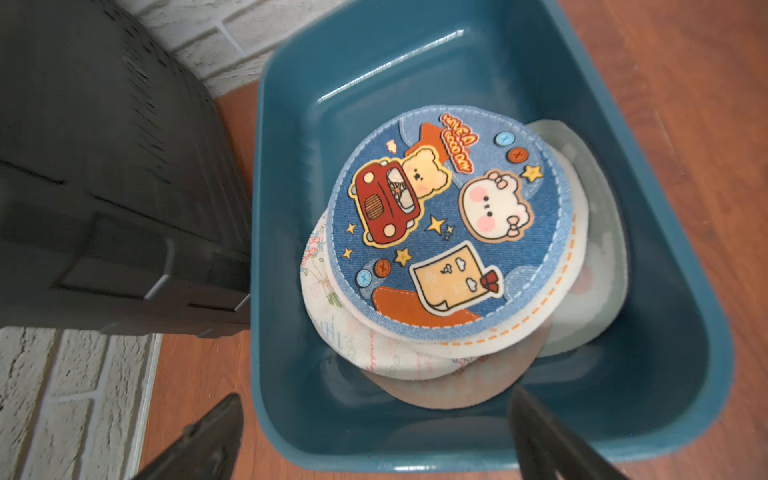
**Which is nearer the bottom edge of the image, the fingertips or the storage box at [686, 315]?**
The fingertips are nearer the bottom of the image than the storage box at [686, 315].

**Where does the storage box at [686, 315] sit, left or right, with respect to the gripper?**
The side of the gripper that the storage box at [686, 315] is on is the right.

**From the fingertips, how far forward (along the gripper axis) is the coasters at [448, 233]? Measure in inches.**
Measured along the approach axis, the fingertips are short of the coasters at [448, 233] by 4.6 in.

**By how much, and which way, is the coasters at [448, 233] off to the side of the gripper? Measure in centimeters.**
The left/right displacement of the coasters at [448, 233] relative to the tool tip is 5.1 cm to the right.

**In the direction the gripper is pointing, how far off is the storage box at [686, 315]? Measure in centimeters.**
For the fingertips to be even with the storage box at [686, 315], the arm must advance 3.4 cm.

